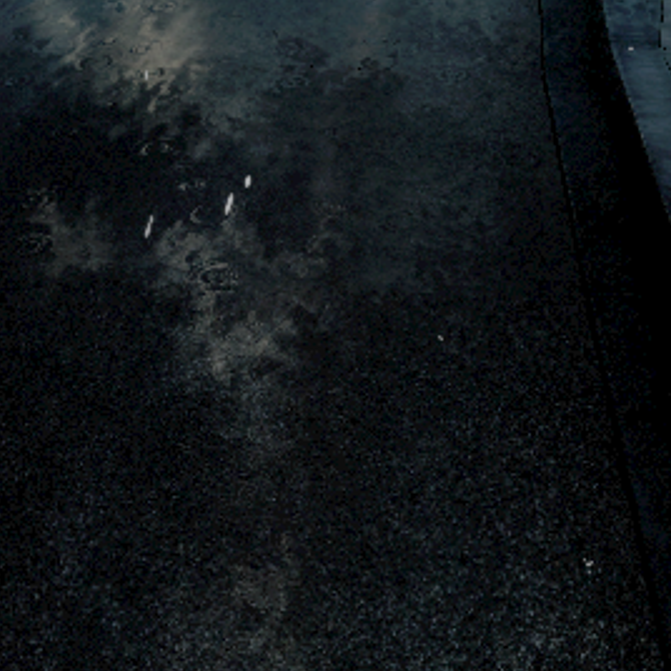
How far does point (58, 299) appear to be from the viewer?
463 centimetres

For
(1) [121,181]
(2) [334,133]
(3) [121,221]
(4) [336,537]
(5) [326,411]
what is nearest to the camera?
(4) [336,537]

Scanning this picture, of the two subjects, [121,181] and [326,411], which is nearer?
[326,411]

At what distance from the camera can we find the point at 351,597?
10.7 feet

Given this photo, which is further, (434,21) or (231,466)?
(434,21)

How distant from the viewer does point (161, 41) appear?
292 inches

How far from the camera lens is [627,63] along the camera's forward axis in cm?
602

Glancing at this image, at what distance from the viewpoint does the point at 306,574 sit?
3330mm

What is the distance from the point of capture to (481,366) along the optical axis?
167 inches

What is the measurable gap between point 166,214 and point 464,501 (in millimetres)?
2820

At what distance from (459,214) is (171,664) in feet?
10.8

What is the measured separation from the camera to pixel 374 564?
133 inches

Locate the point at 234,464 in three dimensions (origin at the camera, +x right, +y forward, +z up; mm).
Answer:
(-496, 3739, -607)

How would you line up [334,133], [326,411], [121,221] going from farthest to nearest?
[334,133] → [121,221] → [326,411]

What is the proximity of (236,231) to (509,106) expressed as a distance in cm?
240

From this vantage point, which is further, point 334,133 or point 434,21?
point 434,21

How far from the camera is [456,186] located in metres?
5.46

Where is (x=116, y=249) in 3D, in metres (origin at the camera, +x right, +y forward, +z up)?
(-1.43, 5.00, 0.56)

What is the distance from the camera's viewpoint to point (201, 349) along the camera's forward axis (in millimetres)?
4314

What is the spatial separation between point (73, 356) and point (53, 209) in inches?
61.8

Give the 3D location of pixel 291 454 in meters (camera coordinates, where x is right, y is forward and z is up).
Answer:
(-0.23, 3.79, -0.56)

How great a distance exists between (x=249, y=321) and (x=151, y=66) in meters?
3.64

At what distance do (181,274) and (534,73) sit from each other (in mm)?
3443
